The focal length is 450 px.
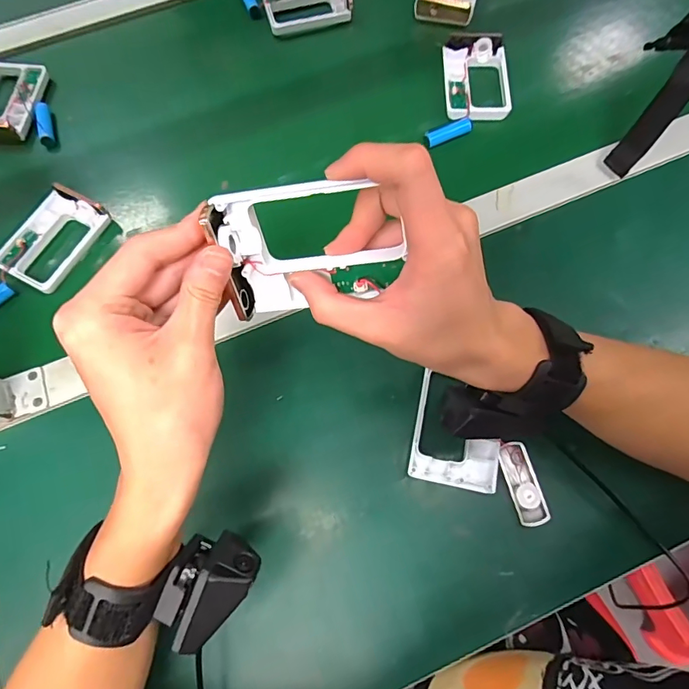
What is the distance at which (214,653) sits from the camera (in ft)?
1.065

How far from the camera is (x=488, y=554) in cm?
34.2

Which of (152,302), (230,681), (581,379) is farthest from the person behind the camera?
(230,681)

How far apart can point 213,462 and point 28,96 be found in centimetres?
46.4

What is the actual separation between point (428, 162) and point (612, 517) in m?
0.309

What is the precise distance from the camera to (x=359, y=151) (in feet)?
0.617

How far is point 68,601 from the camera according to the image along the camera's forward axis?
0.688 ft

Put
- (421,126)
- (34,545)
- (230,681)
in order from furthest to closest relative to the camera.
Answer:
(421,126) > (34,545) > (230,681)

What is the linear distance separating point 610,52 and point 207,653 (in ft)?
2.404

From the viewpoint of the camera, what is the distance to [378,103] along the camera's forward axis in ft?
1.632

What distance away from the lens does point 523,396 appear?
0.870 feet

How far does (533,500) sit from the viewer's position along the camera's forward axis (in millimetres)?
348

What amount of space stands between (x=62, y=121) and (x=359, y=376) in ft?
1.454

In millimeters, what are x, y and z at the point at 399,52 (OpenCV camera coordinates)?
(64, -340, 527)

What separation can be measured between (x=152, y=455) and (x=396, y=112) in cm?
44.0

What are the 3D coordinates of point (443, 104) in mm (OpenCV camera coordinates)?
(106, -258, 488)

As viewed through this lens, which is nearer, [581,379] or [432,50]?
[581,379]

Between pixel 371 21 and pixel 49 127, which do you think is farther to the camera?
pixel 371 21

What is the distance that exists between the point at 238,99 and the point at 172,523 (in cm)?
46.9

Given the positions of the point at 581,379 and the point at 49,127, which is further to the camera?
the point at 49,127

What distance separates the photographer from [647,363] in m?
0.273

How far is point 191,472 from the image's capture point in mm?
211

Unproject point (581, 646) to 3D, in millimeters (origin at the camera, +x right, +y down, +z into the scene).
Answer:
(195, 249, 374)
